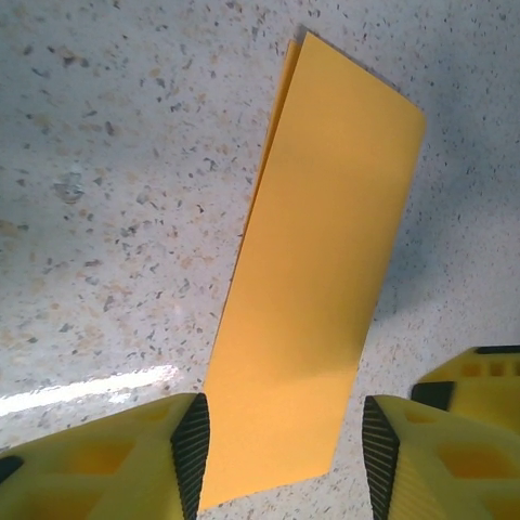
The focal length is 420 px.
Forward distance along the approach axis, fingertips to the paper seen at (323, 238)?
11.1 centimeters
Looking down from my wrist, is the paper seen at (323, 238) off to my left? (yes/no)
no
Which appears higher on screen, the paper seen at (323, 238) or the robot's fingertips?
the paper seen at (323, 238)
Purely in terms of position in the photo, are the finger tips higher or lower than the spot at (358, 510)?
higher
